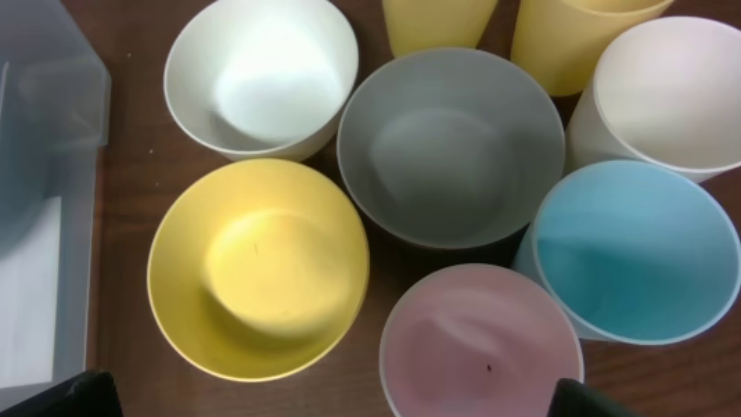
After rotating the image 360 degrees, does the pink cup at (479, 347) appear to the left of the light blue cup at (630, 254)?
(1) no (2) yes
(2) yes

Which way, right or left in the image, would the white cup at (262, 67) be shoved if the light blue cup at (630, 254) were pushed straight into it?
(1) left (2) right
(1) left

If x-coordinates increased from the right edge toward the left edge, would the white cup at (262, 67) have a higher x-coordinate than the pink cup at (479, 347)?
(1) no (2) yes
(2) yes

